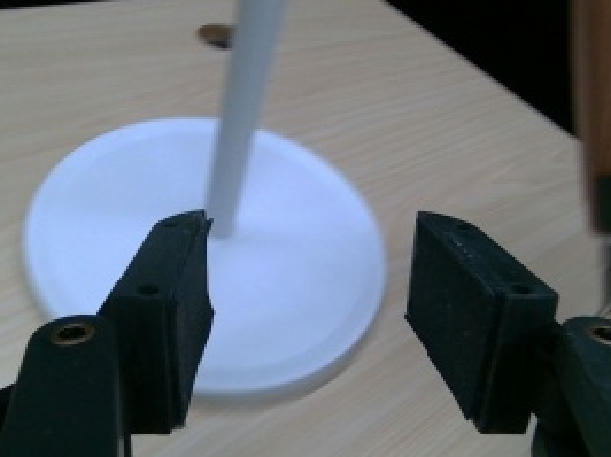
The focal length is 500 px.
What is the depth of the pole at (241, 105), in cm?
23.1
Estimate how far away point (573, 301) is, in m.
0.34
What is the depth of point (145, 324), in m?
0.08
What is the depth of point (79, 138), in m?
0.34
